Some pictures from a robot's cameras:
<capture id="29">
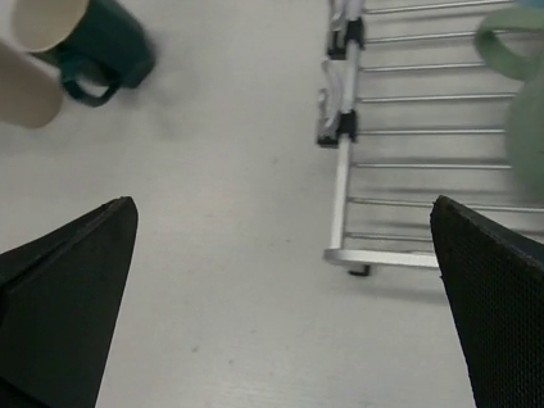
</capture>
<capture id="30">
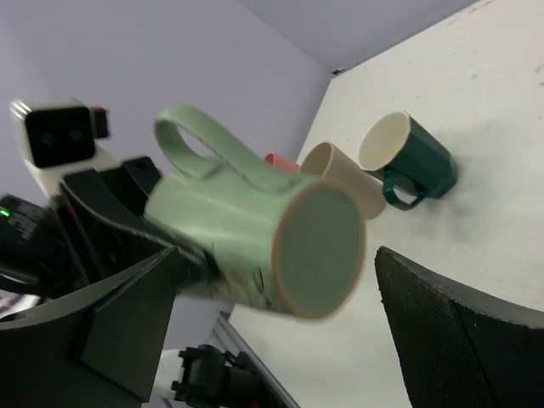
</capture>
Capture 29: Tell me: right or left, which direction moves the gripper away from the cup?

Right.

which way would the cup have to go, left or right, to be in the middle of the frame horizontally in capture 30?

Left.

